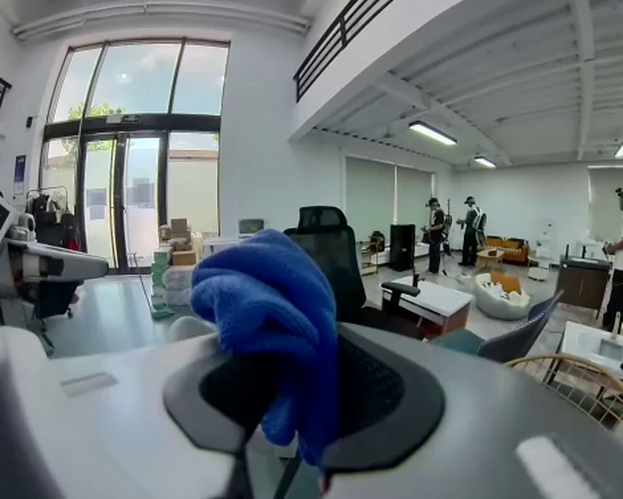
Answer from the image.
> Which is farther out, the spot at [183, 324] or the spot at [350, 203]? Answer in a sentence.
Between the spot at [183, 324] and the spot at [350, 203], the one lying at greater depth is the spot at [350, 203].
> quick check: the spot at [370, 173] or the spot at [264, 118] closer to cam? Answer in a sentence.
Depth-wise, of the spot at [370, 173] and the spot at [264, 118], the nearer is the spot at [264, 118].
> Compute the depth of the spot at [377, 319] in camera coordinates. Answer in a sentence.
The z-distance from the camera to the spot at [377, 319] is 1.09m.
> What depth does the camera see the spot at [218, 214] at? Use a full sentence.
The distance between the camera and the spot at [218, 214] comes out to 3.06m.
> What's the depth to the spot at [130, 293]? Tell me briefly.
The spot at [130, 293] lies at roughly 2.16m from the camera.
